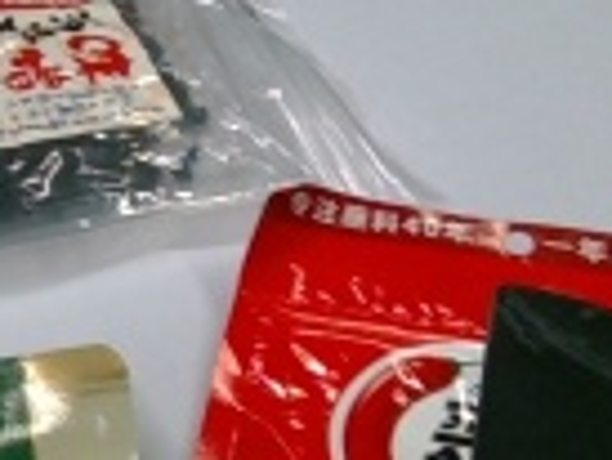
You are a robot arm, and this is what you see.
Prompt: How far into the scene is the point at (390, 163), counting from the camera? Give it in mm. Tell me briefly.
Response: I'd say 362mm.

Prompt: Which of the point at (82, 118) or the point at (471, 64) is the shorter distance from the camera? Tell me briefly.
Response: The point at (82, 118).

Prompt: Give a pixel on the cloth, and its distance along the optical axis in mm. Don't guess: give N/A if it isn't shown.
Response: N/A

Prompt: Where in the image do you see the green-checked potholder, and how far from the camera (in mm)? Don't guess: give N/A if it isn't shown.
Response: N/A

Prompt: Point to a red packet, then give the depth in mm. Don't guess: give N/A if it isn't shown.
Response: (346, 417), 273mm

